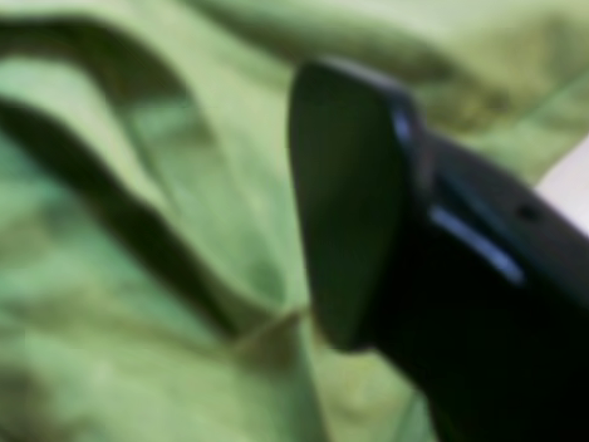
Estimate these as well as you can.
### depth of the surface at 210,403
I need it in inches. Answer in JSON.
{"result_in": 7.3}

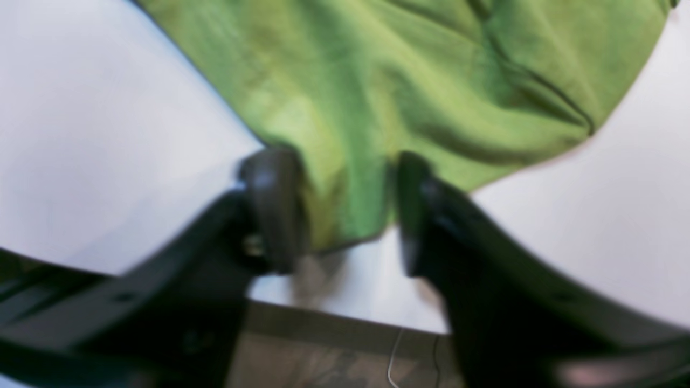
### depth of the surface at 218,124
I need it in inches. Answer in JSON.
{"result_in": 4.1}

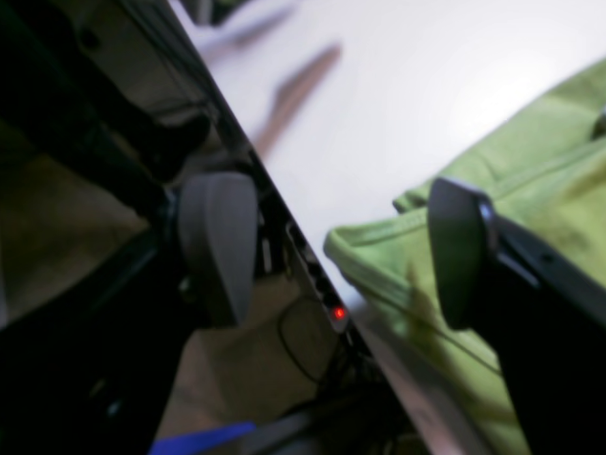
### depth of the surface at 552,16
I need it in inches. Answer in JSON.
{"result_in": 7.0}

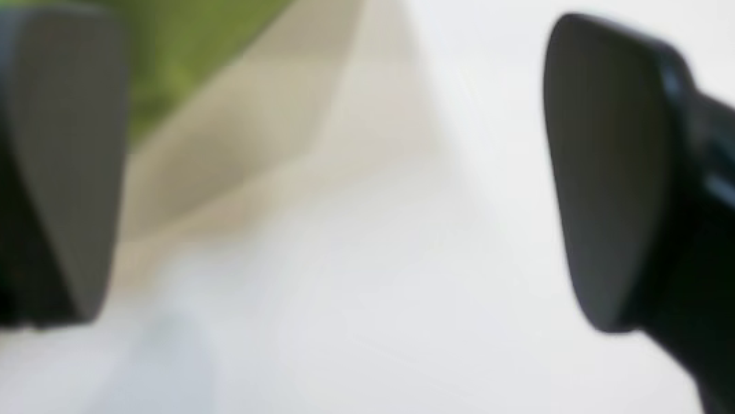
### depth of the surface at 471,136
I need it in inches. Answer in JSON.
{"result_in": 8.1}

